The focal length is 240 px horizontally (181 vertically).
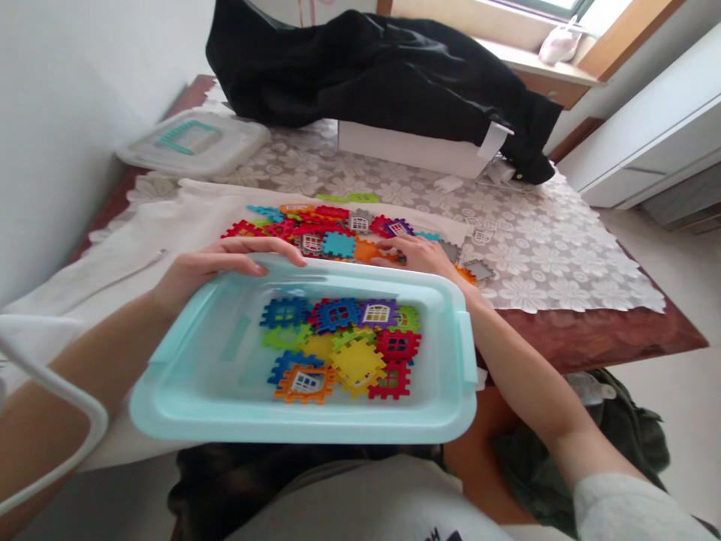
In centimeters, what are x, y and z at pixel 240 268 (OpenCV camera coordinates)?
(-10.3, -0.2, 22.3)

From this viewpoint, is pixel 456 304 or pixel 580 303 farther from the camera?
pixel 580 303

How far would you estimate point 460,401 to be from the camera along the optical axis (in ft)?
0.61

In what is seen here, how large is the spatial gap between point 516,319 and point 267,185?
1.757 feet

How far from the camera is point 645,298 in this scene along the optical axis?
41.9 cm

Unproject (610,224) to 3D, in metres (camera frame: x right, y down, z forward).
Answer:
(2.423, -0.587, 2.005)

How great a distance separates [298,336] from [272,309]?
0.197 ft

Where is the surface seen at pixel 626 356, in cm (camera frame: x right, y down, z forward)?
(45.0, 19.4, 35.2)

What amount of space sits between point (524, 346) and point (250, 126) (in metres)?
0.74

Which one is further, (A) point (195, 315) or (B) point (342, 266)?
(B) point (342, 266)

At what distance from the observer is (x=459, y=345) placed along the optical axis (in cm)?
20.8

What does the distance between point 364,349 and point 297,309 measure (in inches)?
4.37

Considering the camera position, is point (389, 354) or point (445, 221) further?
point (445, 221)

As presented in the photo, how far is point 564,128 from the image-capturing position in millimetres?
1640

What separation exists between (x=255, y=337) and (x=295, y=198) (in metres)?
0.29

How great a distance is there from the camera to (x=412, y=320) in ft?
1.01

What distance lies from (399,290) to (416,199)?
321 millimetres

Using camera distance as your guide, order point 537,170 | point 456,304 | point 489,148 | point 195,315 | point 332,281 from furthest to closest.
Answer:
point 537,170 → point 489,148 → point 332,281 → point 456,304 → point 195,315

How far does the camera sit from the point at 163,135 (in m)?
0.47

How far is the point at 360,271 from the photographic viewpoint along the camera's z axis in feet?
0.82

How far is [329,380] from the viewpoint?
0.26 metres

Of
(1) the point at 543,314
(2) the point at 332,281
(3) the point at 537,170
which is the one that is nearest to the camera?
(2) the point at 332,281

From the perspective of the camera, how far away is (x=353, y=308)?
12.13 inches
